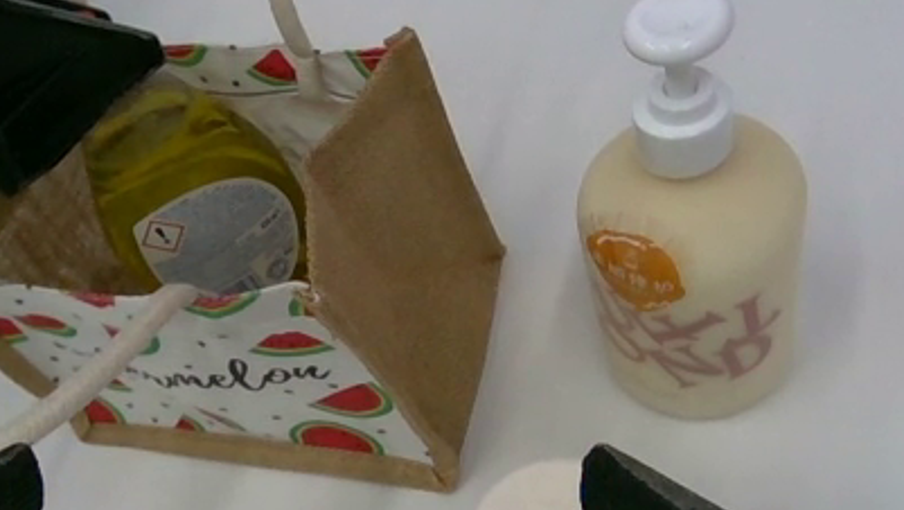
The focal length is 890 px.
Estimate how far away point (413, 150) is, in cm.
36.5
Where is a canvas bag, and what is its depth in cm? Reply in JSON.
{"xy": [341, 373], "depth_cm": 34.7}
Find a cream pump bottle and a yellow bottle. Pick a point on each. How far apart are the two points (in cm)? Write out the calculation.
Cream pump bottle: pixel (693, 204), depth ≈ 28.6 cm
Yellow bottle: pixel (197, 192), depth ≈ 39.0 cm
Difference in the image plane ≈ 17.8 cm
Depth difference = 39.0 − 28.6 = 10.4 cm
Distance = √(difference in the image plane² + depth difference²) = √(17.8² + 10.4²) = 20.6 cm
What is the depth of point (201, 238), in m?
0.410
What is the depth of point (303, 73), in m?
0.366
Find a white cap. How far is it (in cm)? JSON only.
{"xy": [677, 23], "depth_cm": 24.9}
